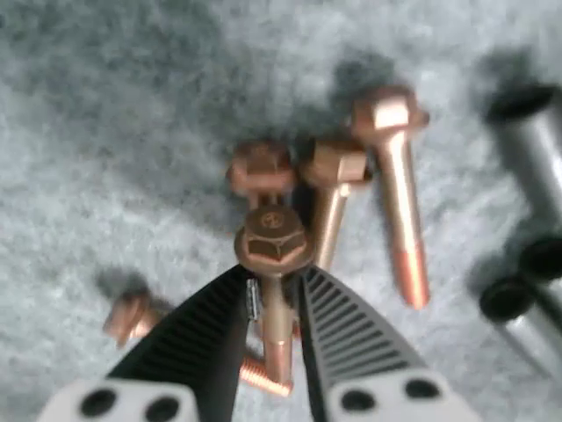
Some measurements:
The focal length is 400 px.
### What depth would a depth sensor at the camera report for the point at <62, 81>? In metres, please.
0.110 m

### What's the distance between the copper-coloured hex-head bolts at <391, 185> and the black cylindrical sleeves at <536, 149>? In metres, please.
0.035 m

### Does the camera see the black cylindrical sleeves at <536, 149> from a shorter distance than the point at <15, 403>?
yes

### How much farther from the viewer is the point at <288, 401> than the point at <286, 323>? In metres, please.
0.039 m

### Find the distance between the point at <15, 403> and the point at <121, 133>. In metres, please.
0.144 m

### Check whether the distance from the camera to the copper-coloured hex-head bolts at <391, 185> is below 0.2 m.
yes

